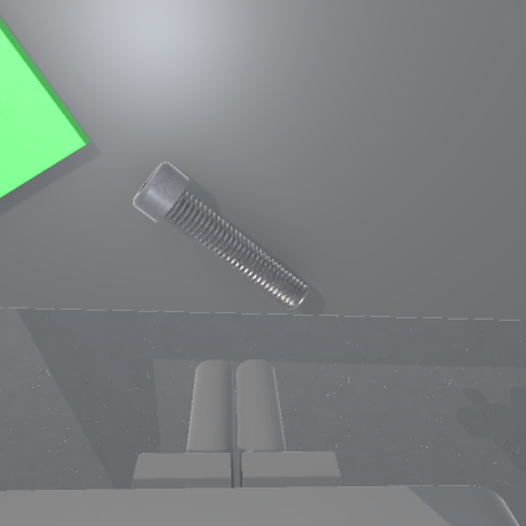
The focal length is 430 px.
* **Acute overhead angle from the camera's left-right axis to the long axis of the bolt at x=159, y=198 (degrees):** 43
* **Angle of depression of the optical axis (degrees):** 59
